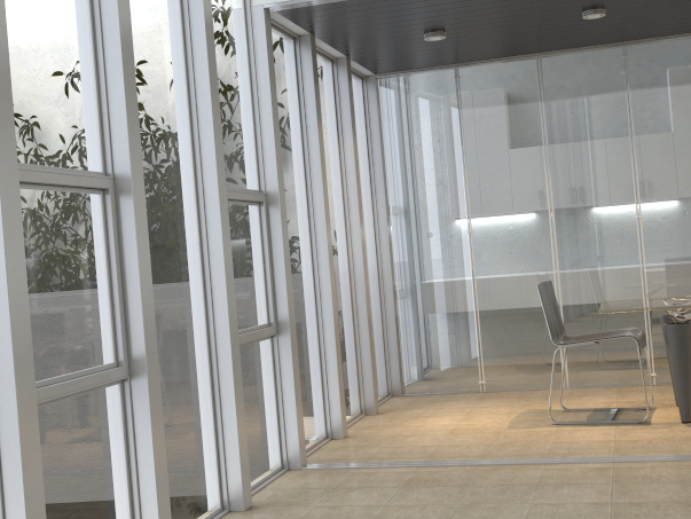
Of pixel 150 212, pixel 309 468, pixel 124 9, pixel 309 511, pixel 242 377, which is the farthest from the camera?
pixel 309 468

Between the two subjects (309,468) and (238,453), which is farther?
(309,468)

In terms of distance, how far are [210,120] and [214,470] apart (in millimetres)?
1714

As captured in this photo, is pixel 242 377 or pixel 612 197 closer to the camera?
pixel 242 377

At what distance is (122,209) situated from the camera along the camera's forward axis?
13.5 feet

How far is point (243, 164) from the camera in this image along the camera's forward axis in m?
5.68

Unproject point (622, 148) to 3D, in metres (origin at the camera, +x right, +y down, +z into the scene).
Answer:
(2.18, -0.87, 7.99)

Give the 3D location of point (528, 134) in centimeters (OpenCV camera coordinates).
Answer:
(148, -101, 822)

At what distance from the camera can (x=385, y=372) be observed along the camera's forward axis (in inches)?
335

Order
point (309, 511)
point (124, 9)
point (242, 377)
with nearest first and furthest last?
point (124, 9)
point (309, 511)
point (242, 377)

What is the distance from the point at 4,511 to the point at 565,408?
4686 millimetres

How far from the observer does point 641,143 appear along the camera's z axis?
7958 mm

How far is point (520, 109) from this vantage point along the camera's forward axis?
27.0ft

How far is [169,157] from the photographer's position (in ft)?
15.6

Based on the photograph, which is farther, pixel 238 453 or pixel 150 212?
pixel 238 453

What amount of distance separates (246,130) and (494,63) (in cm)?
317

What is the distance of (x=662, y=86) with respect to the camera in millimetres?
7914

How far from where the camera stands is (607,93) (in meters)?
8.02

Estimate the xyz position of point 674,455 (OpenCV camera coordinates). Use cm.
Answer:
(175, 104, 544)

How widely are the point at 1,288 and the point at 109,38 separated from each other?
1334mm

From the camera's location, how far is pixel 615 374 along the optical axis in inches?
318

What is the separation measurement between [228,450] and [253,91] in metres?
2.11

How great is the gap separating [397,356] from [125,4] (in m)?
4.92
